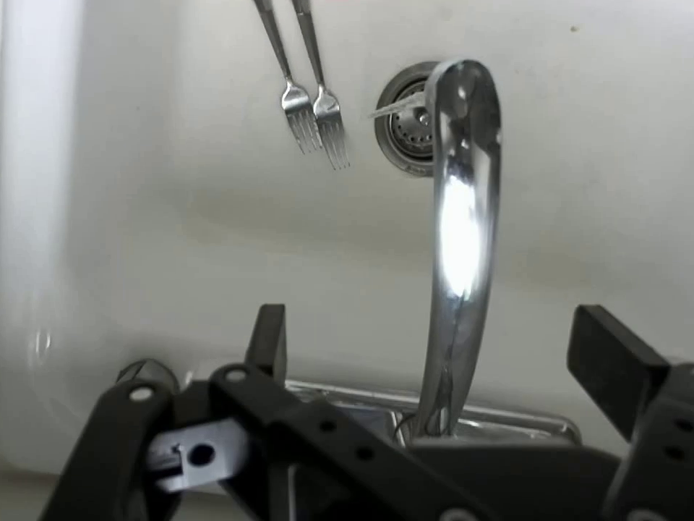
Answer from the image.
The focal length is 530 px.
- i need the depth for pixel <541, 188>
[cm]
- 57.5cm
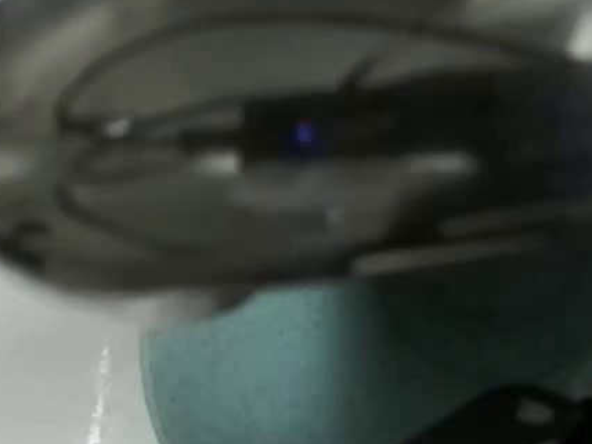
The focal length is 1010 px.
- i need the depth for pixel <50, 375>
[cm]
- 43.1cm
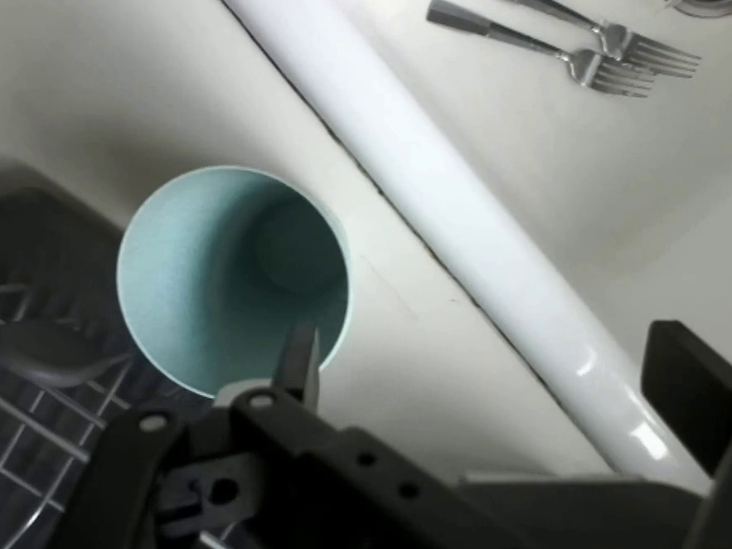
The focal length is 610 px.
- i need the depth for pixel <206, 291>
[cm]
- 28.0cm
